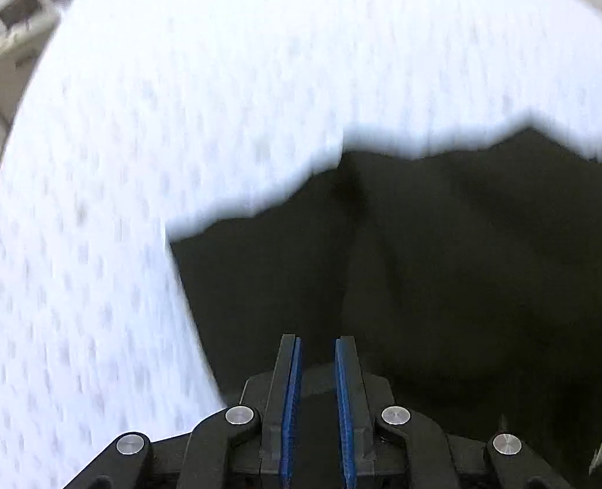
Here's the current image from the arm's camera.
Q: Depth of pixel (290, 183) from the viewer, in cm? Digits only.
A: 39.3
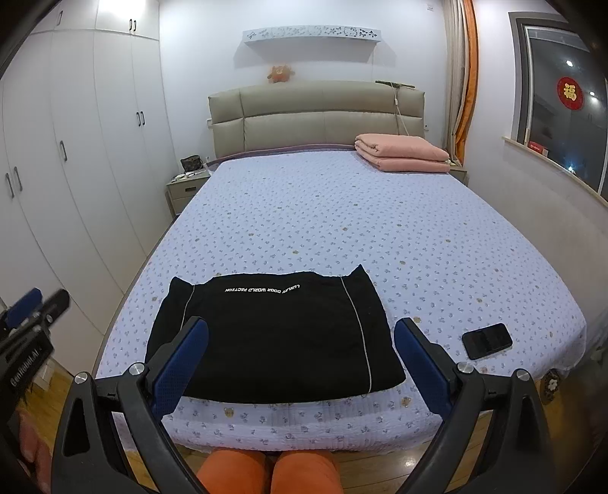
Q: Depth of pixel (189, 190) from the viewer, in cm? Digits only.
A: 204.6
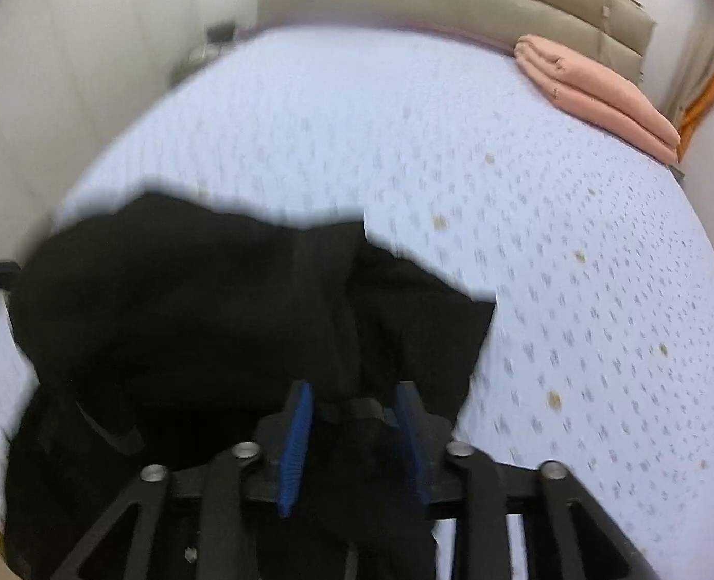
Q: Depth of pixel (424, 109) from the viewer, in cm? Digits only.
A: 56.0
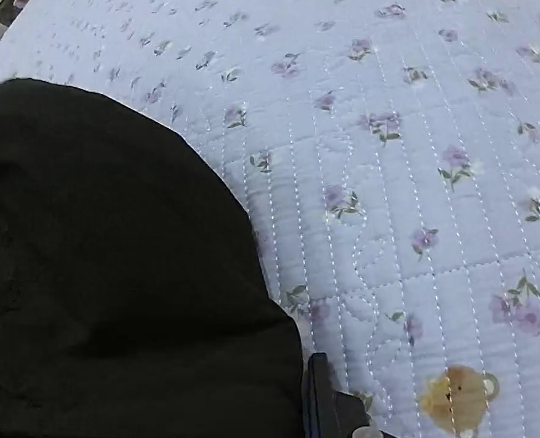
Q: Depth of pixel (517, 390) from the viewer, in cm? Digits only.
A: 8.8
